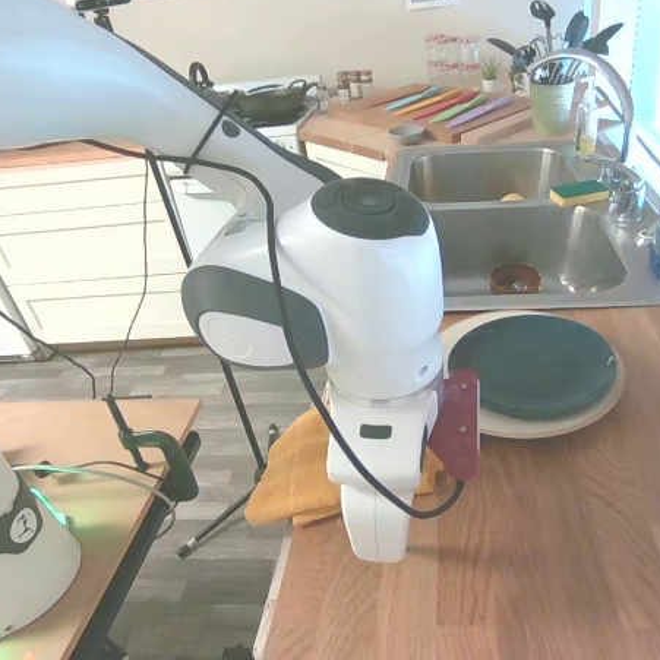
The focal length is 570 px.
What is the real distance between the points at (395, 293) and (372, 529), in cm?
17.3
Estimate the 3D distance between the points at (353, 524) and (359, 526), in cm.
0.4
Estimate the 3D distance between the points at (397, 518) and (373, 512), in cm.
1.6
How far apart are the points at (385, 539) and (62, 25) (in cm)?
39.1
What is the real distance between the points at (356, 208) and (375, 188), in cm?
2.8
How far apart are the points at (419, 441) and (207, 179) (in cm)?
26.1
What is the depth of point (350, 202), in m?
0.335
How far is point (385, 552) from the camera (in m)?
0.406
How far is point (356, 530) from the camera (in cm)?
39.7
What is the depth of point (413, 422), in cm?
39.1
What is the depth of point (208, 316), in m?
0.364
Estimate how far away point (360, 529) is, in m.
0.396
